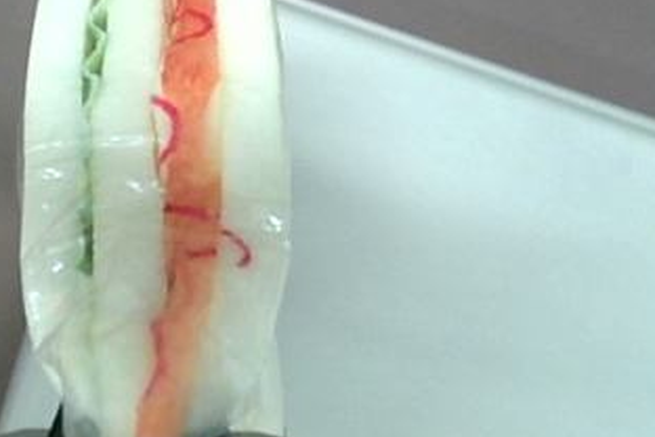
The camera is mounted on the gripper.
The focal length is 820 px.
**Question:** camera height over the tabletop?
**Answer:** The camera is at 35.7 centimeters.

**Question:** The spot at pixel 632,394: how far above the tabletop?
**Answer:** It's 0.0 centimeters up.

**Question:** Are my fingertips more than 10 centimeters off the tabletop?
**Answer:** yep

